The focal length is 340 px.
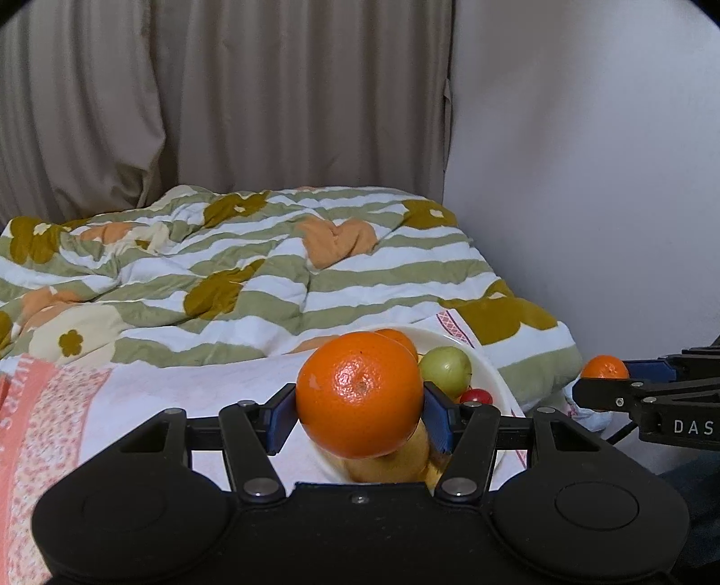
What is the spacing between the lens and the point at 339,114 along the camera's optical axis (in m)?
1.137

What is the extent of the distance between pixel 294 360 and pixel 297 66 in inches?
44.01

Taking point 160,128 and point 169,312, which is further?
point 160,128

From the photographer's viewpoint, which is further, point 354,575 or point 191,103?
point 191,103

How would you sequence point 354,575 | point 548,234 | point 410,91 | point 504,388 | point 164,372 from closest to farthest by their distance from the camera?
point 354,575 < point 504,388 < point 164,372 < point 548,234 < point 410,91

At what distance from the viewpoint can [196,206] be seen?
3.278ft

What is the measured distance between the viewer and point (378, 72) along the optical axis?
1.049 m

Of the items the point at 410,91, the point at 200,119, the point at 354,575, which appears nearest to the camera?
the point at 354,575

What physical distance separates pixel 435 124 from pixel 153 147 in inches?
41.69

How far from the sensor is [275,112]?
3.562 feet

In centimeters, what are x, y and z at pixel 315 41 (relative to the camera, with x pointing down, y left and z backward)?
(-97.9, 16.2, -90.3)

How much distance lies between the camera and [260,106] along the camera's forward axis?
1.052 meters

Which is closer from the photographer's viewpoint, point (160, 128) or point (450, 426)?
point (450, 426)

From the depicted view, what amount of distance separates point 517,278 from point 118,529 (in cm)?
107.6

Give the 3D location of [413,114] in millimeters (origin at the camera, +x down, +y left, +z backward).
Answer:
(-811, -217, -1183)

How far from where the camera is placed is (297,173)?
1.271 meters

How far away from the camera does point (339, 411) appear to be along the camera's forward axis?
0.403 ft

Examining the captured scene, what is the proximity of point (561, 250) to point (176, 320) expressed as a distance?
37.39 inches

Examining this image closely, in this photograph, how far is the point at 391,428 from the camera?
124mm

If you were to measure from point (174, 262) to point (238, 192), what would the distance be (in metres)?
0.523

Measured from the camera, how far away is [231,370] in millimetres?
362

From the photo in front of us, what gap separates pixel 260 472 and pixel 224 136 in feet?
4.491

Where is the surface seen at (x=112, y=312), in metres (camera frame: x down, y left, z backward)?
(-0.004, 0.557, -0.604)
